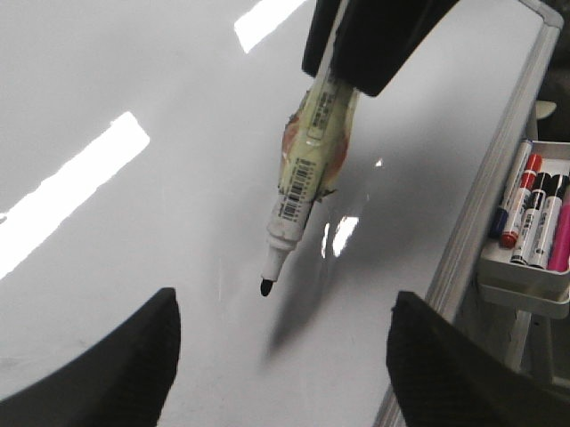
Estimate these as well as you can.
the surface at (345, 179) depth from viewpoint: 10.4 in
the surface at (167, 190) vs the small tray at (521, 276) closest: the surface at (167, 190)
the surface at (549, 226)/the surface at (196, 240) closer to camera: the surface at (196, 240)
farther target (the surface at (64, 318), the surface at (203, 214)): the surface at (203, 214)
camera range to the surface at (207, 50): 10.8 in
